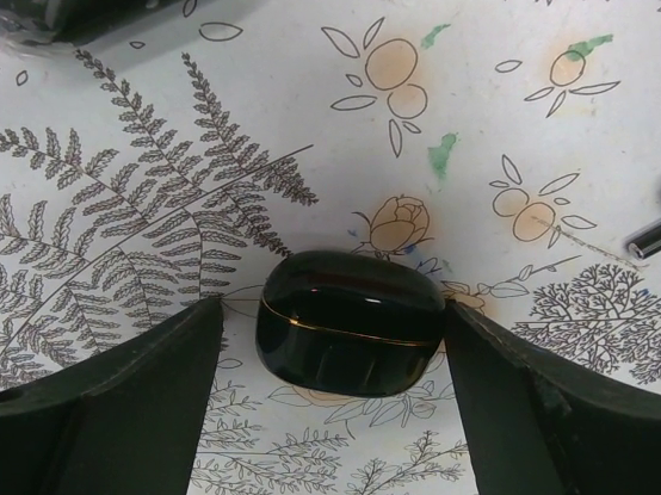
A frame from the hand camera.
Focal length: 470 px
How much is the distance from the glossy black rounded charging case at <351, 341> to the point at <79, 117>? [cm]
9 cm
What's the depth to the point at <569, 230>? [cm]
14 cm
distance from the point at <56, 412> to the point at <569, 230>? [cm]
13 cm
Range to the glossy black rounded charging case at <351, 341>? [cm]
13 cm
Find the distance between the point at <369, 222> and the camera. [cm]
13 cm
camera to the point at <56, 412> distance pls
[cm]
6 cm
